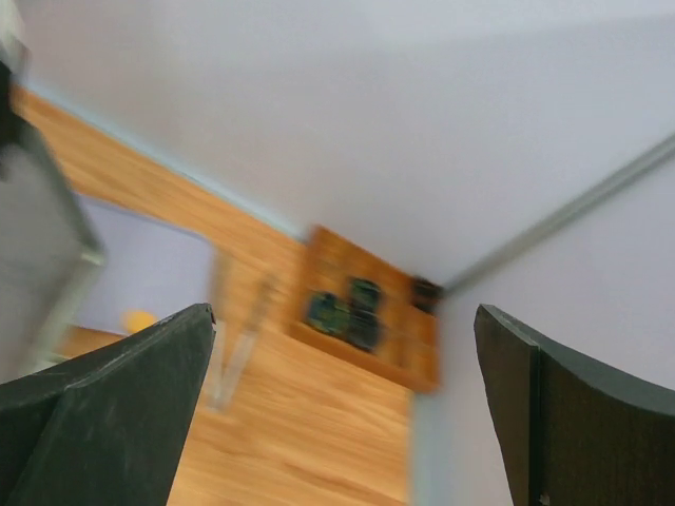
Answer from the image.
Find the depth of point (338, 308). (in inches) Format: JSON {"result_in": 34.1}
distance from camera to point (281, 421)? (in inches) Format: JSON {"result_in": 29.2}
Distance of point (88, 124) relative to point (300, 435)? (in inches) Format: JSON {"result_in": 25.9}
What's the distance from my viewpoint to point (300, 435)? (in inches) Format: JSON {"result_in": 29.5}
closer to camera: point (385, 380) or point (238, 370)? Format: JSON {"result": "point (238, 370)"}
What's the distance to point (148, 110) from the camera position? (in inches) Format: JSON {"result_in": 32.5}
Guess how far point (88, 124) is from the lens. (in inches) Format: JSON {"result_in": 32.5}
